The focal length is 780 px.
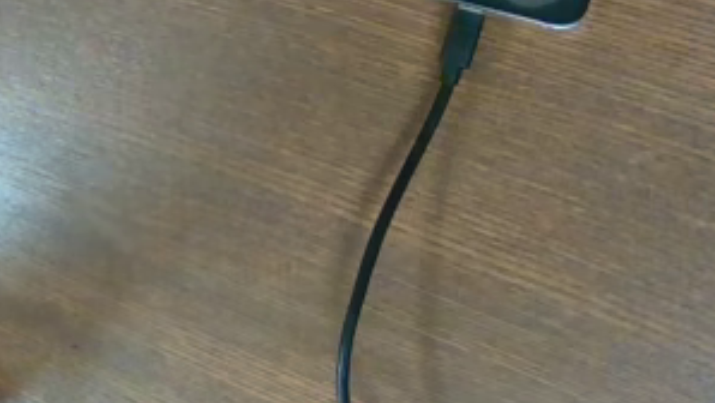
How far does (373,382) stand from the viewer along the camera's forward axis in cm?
28.7

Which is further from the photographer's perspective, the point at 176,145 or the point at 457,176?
the point at 176,145

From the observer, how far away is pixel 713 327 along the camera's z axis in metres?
0.259

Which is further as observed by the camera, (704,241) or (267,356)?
(267,356)

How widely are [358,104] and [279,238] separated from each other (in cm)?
5.8

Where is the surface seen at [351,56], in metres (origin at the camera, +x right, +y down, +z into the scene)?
(-0.003, -0.052, 0.278)

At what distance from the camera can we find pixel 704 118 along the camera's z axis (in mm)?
254

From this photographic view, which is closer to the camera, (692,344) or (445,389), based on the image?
(692,344)

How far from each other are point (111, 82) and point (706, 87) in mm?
214

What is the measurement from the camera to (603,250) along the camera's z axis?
0.265 meters

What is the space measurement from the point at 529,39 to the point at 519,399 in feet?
0.403

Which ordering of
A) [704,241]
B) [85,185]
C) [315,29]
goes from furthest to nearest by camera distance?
[85,185], [315,29], [704,241]

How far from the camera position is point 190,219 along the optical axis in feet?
0.979

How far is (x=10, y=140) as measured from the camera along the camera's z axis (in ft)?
1.032

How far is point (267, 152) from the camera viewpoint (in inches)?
11.37

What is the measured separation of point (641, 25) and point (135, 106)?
0.185 metres

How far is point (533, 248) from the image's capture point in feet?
0.886

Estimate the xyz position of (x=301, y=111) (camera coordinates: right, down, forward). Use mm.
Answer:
(-21, -33, 284)

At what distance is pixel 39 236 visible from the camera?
0.315m

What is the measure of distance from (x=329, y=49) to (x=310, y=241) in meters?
0.070

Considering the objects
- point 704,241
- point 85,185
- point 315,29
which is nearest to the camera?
point 704,241

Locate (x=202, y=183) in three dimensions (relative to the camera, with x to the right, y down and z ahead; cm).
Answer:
(-6.0, -0.7, 29.6)

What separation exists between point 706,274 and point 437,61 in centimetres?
11.1
